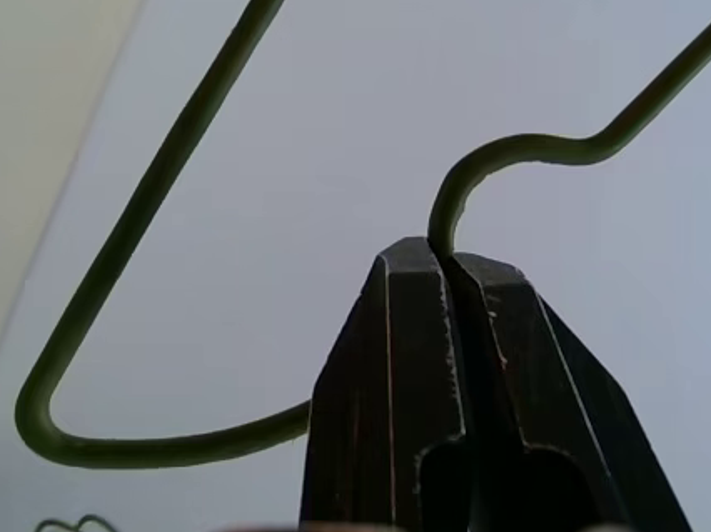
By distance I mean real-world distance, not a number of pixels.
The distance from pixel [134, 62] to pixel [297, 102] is 5.5 inches.
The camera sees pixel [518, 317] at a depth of 2.9 inches.
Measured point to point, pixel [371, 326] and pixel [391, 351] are 0.2 inches apart.
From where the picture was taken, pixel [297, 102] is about 22.1 inches away.
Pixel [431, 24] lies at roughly 22.0 inches from the camera.
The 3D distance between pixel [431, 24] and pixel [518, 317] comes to 21.0 inches.
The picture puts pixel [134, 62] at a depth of 21.9 inches.
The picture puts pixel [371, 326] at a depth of 2.9 inches.
